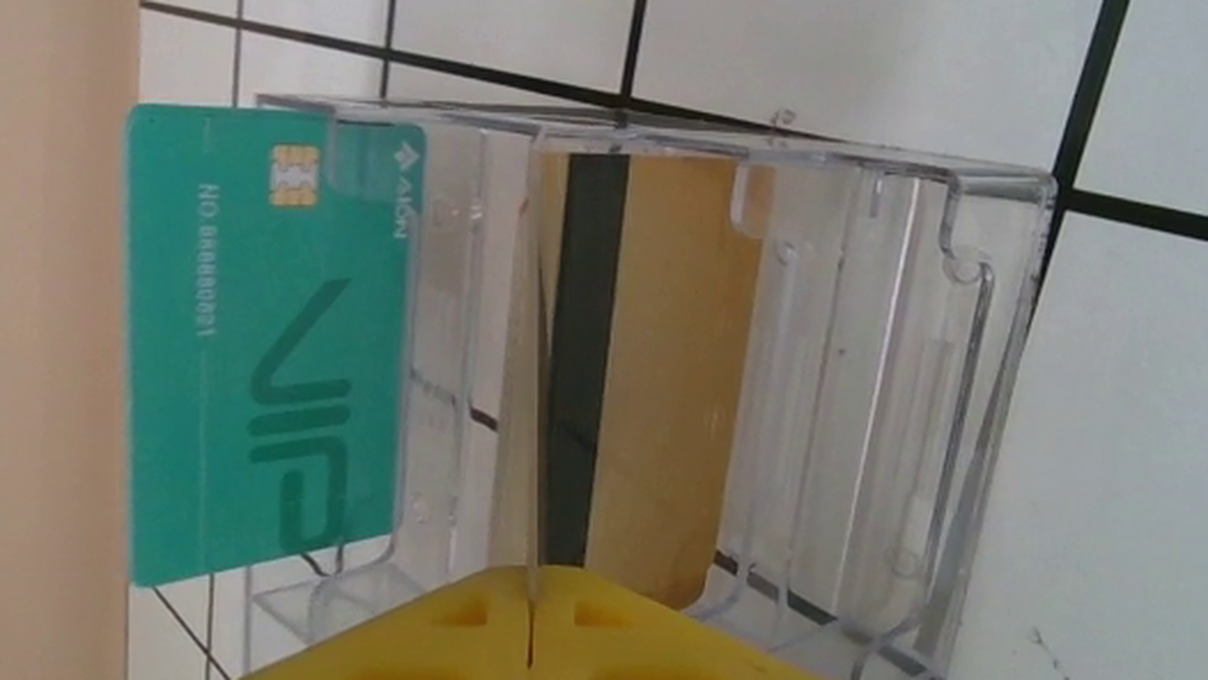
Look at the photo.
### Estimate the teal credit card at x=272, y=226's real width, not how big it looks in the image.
5 centimeters.

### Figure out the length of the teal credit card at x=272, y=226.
9 centimeters.

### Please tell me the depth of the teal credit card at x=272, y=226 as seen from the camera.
16 centimeters.

